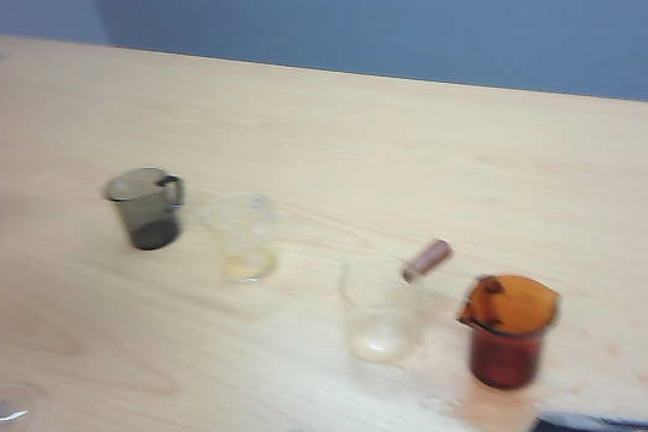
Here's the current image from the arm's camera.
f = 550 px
- Need to know how long the amber mug at (509, 310) is before moving on. Use centimetres. Format: JSON
- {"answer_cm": 7.7}
- Set the gripper width for the amber mug at (509, 310): how wide is it, in centimetres? Format: JSON
- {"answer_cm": 5.3}
- Checking: how far is the amber mug at (509, 310) from my camera right now, in centimetres? Format: JSON
- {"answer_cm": 38.0}
